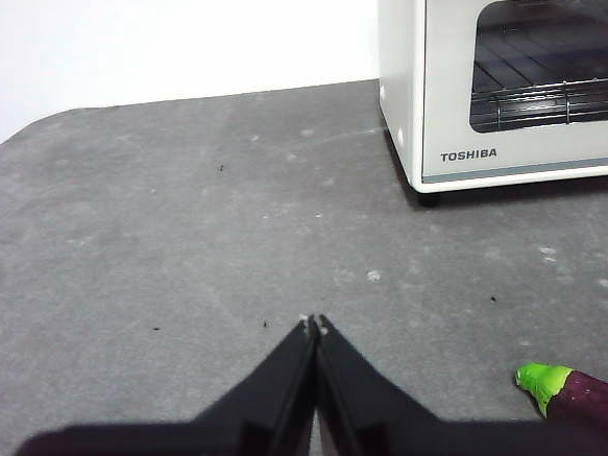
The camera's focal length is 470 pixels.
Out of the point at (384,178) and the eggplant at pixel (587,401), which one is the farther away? the point at (384,178)
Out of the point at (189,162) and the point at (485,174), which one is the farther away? the point at (189,162)
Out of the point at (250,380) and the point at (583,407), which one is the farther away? the point at (583,407)
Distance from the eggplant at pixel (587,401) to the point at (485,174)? 198 millimetres
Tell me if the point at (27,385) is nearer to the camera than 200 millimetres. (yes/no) no
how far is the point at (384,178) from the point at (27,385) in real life 326 millimetres
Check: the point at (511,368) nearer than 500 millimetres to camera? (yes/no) yes
